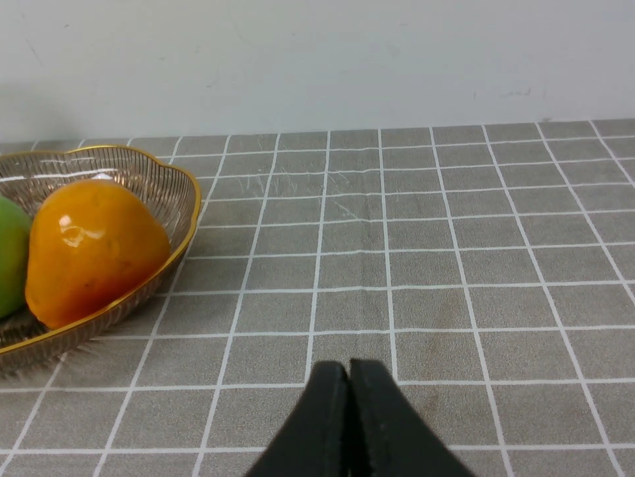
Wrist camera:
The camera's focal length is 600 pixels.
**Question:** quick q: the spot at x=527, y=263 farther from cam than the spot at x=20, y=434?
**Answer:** Yes

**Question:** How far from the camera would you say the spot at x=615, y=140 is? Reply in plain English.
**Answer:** From the viewpoint of this photo, the spot at x=615, y=140 is 51.5 cm away.

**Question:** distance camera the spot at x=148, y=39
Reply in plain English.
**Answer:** The spot at x=148, y=39 lies at roughly 53.2 cm from the camera.

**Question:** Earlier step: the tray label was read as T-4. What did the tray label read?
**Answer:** The tray label read T-4.

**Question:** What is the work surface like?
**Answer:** It is a flat grey surface marked with a grid of white lines.

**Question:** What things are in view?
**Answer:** Gold-rimmed bowl or basket, orange fruit-like item, green item, dark gripper

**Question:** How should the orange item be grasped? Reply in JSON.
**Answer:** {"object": "orange item", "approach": "from above", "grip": "gentle, across its rounded sides", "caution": "avoid hitting the raised rim around it"}

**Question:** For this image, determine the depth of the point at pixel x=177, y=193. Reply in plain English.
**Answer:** Relative to the camera, the point at pixel x=177, y=193 sits at a depth of 44.1 cm.

